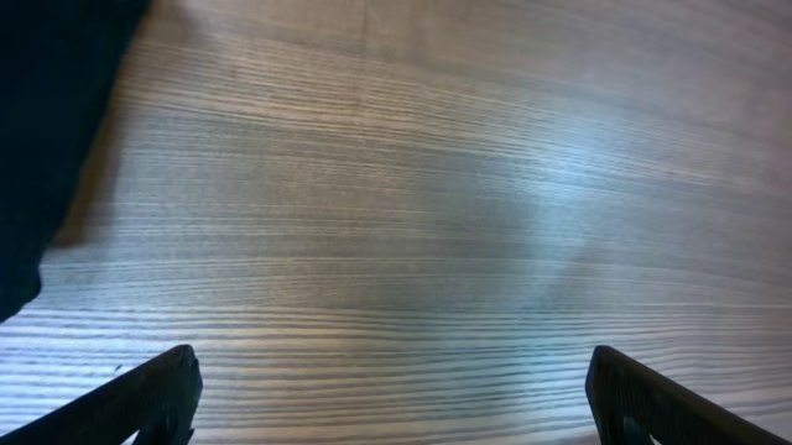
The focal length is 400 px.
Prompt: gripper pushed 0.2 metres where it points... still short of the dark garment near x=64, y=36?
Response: no

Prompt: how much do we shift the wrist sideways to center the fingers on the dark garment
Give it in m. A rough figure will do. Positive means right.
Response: -0.15

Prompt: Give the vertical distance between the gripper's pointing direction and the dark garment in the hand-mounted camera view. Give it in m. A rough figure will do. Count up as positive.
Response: +0.07

